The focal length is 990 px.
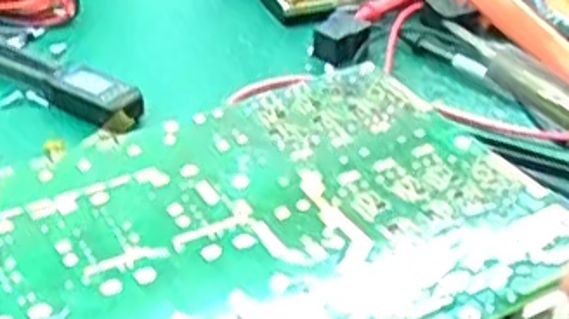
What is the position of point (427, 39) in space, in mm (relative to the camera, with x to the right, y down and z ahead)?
(93, -79, 641)

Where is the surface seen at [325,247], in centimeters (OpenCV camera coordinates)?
(1.7, 3.5, 39.8)

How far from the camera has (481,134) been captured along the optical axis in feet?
1.479

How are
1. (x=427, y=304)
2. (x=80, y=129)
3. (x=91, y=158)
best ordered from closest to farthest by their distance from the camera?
(x=427, y=304) → (x=91, y=158) → (x=80, y=129)

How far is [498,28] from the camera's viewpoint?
0.656 metres

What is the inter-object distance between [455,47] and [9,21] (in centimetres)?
29.2

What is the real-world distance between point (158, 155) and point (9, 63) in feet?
0.600

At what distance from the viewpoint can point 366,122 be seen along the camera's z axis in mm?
475

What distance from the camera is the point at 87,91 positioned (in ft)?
1.837

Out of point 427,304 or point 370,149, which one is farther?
point 370,149

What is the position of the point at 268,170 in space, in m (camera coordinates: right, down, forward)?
(-0.007, 0.005, 0.444)

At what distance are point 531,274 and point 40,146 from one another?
0.956 ft

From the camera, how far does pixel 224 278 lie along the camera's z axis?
1.266 ft

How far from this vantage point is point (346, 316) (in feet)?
1.183

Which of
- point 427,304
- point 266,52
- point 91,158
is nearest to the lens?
point 427,304

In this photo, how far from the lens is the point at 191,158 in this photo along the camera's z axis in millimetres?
457

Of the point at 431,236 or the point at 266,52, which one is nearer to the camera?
the point at 431,236

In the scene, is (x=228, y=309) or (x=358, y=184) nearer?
(x=228, y=309)

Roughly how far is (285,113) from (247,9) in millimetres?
221

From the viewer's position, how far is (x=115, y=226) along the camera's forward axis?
0.420m

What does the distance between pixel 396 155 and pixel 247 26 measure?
251 millimetres

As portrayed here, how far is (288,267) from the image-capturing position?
388 millimetres

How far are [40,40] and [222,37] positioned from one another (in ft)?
0.394
